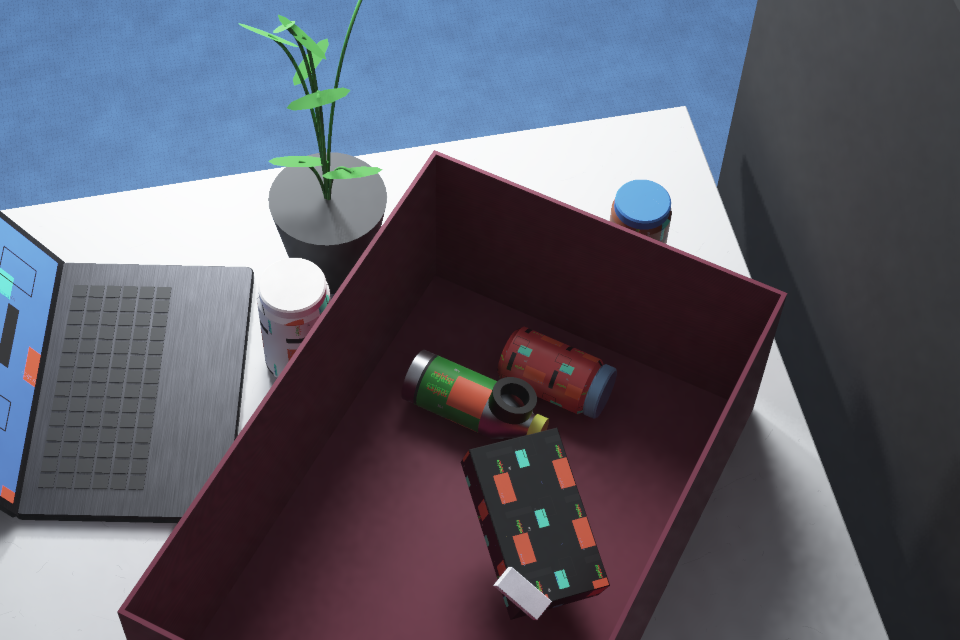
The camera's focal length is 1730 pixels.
What's the distance between the jar at (558, 372) and the box at (535, 517), in meters? Leave out the unit. Answer: 0.21
What depth would a depth sensor at the camera report for the point at (54, 422), in meters? Leave out the unit. Answer: 1.87
What depth does the camera see the jar at (558, 372) at, in meters? Leave out the unit. Answer: 1.86
In this picture, how far from the camera is the box at (535, 517), in meters? Leave out the unit. Answer: 1.70
Calculate the distance from the point at (67, 443) to the point at (116, 410). Answer in meters. Leave out the unit. Answer: 0.06
Which is nearer to the camera, would you say: the point at (722, 235) or the point at (559, 637)? Answer: point at (559, 637)
Is the point at (116, 410) more than 1 m from where the picture was taken? Answer yes or no. Answer: yes
